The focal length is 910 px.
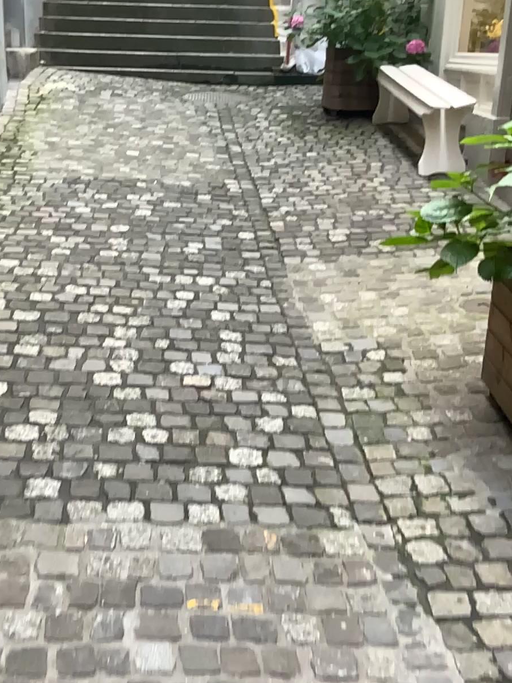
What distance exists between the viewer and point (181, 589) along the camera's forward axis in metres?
2.15

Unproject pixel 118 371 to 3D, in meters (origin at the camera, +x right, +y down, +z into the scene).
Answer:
(-0.50, 0.11, 3.25)

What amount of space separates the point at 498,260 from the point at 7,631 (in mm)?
1683

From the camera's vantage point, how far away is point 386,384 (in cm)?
329

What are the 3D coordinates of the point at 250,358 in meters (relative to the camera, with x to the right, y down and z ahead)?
(-0.02, 0.07, 3.45)

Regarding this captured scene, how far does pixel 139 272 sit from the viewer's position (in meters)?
4.19

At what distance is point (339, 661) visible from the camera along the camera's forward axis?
6.50ft

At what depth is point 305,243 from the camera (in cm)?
473

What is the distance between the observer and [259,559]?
230 centimetres

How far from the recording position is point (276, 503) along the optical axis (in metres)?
2.56

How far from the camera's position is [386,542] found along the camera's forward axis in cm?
243

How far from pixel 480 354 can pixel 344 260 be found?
1443mm

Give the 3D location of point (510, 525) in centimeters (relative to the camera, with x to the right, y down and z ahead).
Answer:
(70, 50, 250)

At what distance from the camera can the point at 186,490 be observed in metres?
2.57
